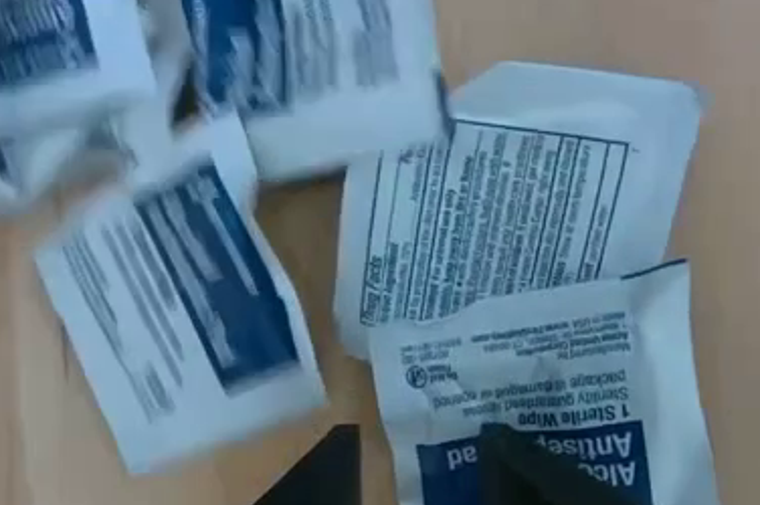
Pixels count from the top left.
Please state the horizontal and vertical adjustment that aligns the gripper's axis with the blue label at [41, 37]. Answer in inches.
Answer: left by 2.6 inches, up by 2.6 inches
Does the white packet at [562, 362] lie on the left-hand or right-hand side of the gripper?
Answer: right
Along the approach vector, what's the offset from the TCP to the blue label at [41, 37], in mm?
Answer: ~27 millimetres
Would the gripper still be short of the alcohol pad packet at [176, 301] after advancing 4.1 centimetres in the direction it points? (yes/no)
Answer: no
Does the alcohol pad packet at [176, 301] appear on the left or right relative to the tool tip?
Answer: left
